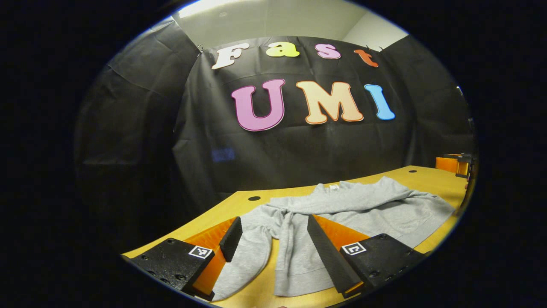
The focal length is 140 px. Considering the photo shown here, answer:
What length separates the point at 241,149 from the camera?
2.254ft

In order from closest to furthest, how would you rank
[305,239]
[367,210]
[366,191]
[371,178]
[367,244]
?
[367,244] < [305,239] < [367,210] < [366,191] < [371,178]

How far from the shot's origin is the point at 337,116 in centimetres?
62.0

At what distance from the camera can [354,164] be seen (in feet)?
2.06

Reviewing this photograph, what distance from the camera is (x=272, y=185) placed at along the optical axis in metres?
0.69

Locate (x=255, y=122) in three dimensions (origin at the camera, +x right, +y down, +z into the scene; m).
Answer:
(-0.090, -0.200, 0.665)

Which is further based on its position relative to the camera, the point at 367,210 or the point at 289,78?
the point at 289,78

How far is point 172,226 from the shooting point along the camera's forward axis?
551 mm

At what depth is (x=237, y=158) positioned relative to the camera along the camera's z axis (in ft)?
2.27

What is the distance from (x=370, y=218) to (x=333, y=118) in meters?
0.56

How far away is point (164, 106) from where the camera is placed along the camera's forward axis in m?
0.55

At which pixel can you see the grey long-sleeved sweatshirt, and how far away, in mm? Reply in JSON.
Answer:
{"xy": [363, 205], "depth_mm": 263}

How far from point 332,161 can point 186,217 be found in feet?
3.11

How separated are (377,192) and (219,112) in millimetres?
825

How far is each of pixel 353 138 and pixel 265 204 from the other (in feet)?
1.84

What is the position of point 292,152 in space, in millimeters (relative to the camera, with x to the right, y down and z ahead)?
(92, -23, 663)

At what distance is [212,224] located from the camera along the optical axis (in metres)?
0.31

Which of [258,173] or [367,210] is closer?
[367,210]

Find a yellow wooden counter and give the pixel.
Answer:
(431, 179)
